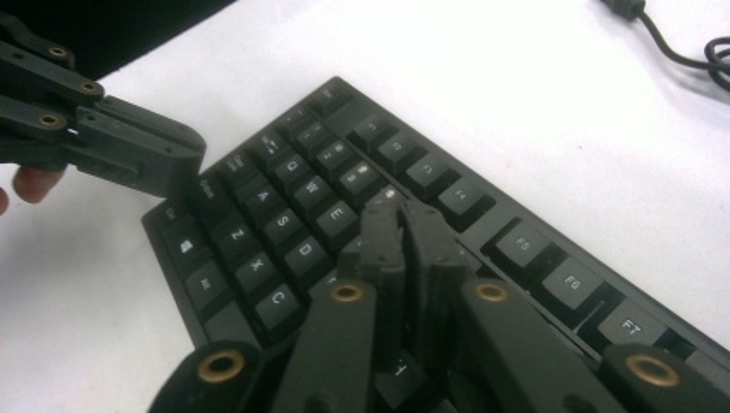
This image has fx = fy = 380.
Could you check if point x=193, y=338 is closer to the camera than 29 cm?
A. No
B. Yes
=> B
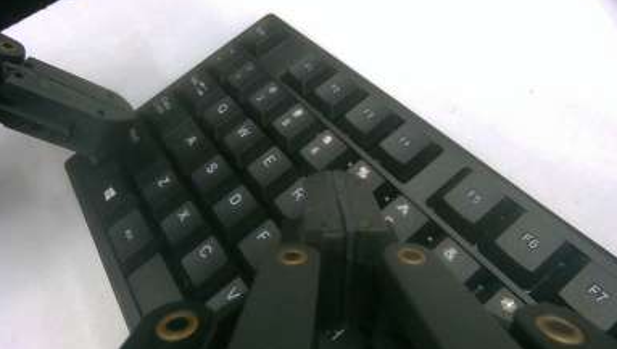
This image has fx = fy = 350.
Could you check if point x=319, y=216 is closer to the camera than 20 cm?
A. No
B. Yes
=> B
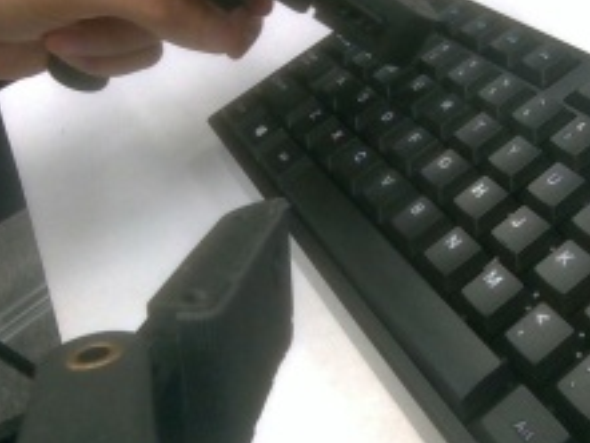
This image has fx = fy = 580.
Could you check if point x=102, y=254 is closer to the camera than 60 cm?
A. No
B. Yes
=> B
